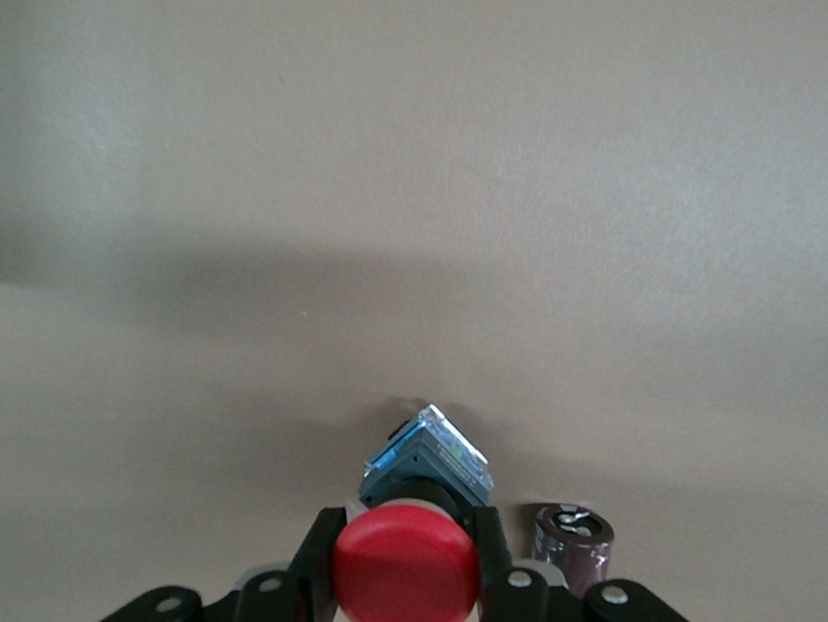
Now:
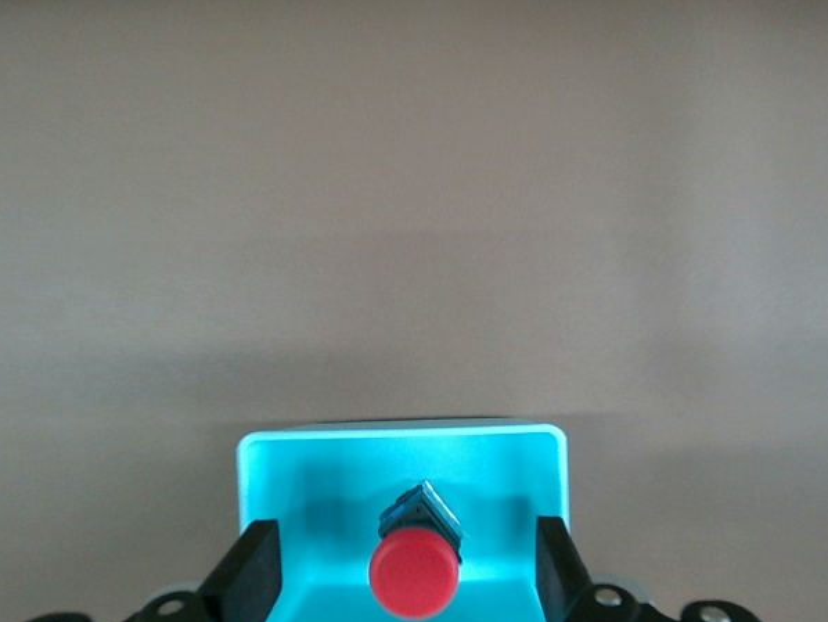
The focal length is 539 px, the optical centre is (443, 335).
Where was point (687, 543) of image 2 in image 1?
[112, 204]
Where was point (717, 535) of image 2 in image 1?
[159, 199]
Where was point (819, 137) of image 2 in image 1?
out of view
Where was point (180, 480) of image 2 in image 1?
out of view
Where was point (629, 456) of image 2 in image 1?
[26, 45]
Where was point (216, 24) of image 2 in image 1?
out of view
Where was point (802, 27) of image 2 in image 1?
out of view
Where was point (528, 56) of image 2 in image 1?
out of view
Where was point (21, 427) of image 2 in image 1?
out of view
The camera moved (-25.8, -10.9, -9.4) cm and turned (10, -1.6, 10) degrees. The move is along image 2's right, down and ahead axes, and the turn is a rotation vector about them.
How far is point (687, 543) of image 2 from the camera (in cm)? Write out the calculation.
In image 1: (112, 204)
Lens distortion: small
With the camera's turn undone = (112, 204) rotated by (-10, 1.6, -10) degrees = (129, 357)
Shift in x = 129 - 687 = -558 px
Pixels from centre = 129 - 443 = -314 px
Depth = (focal length * move right - pixels from centre * move ahead) / shift = (539 * (-25.8) - (-314) * (-9.4)) / (-558) = (-13906.2 - 2951.6) / (-558) = -16857.8 / (-558) = 30.2 cm
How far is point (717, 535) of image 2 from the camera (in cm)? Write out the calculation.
In image 1: (159, 199)
Lens distortion: small
With the camera's turn undone = (159, 199) rotated by (-10, 1.6, -10) degrees = (173, 344)
Shift in x = 173 - 717 = -544 px
Pixels from centre = 173 - 443 = -270 px
Depth = (focal length * move right - pixels from centre * move ahead) / shift = (539 * (-25.8) - (-270) * (-9.4)) / (-544) = (-13906.2 - 2538) / (-544) = -16444.2 / (-544) = 30.2 cm
